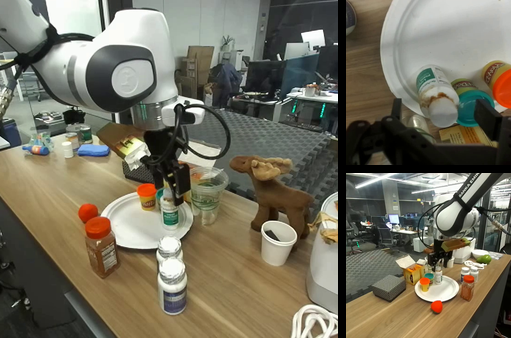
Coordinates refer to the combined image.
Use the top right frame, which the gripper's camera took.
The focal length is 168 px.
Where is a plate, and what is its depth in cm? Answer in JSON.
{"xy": [457, 36], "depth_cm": 21.7}
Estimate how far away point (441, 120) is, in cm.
15.9
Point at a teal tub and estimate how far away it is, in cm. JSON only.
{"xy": [466, 105], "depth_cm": 20.2}
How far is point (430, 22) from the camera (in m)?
0.209
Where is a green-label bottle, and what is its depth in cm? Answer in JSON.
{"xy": [435, 91], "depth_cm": 16.9}
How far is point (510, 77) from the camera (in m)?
0.187
